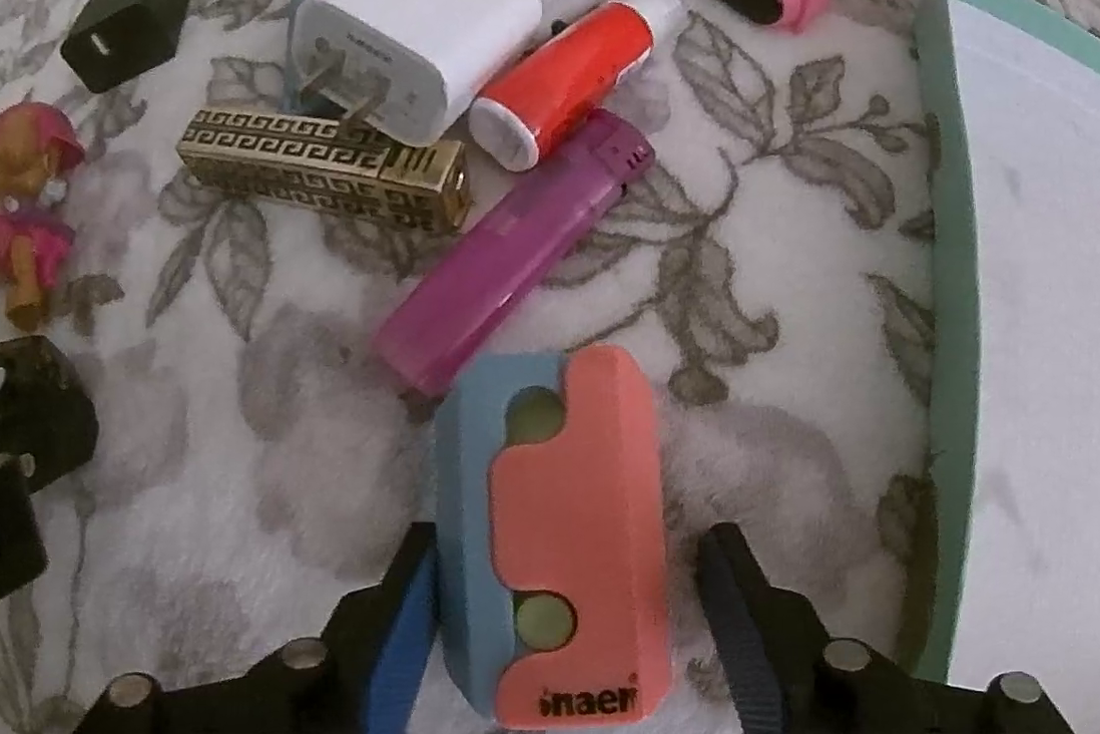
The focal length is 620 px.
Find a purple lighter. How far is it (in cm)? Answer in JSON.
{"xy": [515, 249], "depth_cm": 13.3}
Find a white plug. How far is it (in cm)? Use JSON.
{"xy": [415, 37], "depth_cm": 10.6}
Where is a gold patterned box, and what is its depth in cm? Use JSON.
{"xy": [325, 162], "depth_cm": 12.9}
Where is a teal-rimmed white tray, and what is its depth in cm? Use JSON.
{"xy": [952, 309], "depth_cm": 11.9}
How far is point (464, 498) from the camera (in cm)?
10.7
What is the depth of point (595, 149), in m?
0.138
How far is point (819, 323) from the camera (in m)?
0.136
